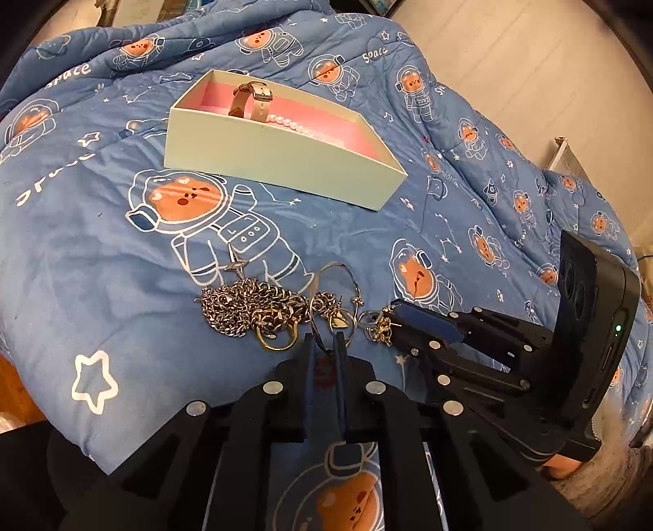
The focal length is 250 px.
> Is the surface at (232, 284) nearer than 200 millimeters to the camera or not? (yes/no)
yes
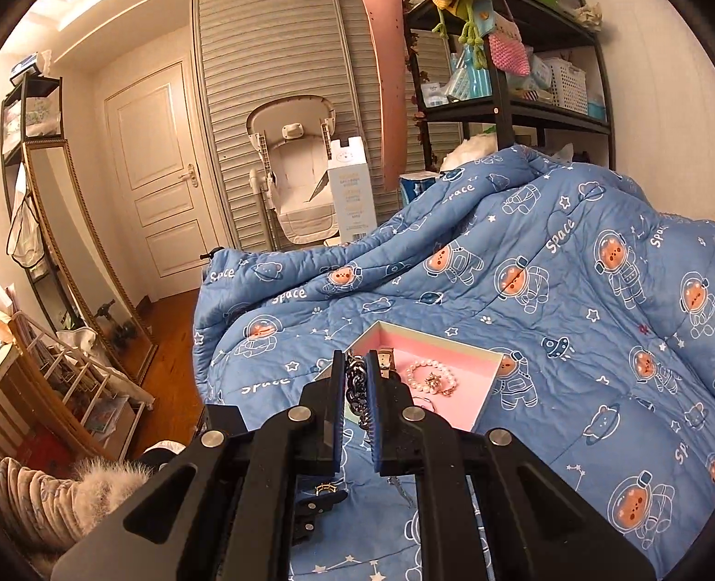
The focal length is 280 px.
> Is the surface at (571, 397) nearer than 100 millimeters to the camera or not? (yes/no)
no
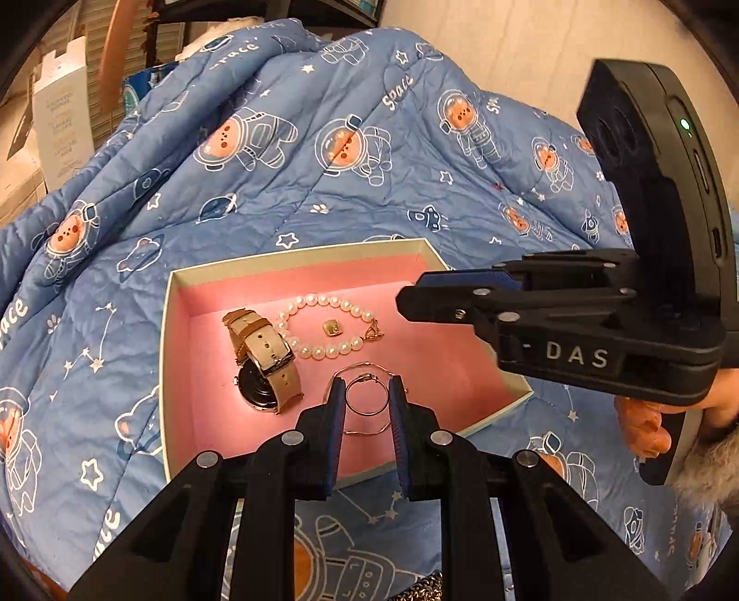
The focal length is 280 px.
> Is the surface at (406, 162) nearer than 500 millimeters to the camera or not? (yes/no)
yes
